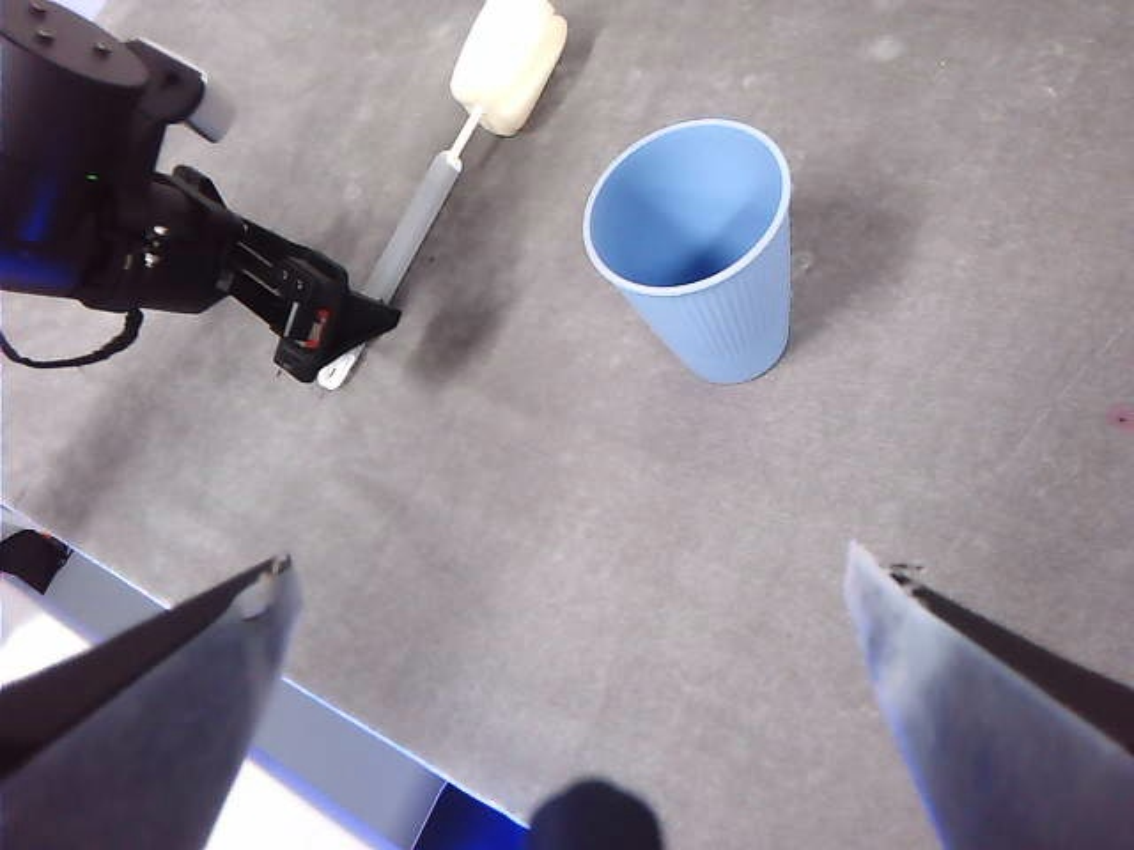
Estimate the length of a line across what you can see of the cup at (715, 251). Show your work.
Actual span ≈ 7.9 cm
Edges: (587, 251), (789, 251)
Span in the image = 789 - 587 = 202 px
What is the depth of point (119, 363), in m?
0.570
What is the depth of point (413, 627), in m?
0.407
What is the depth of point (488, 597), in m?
0.399
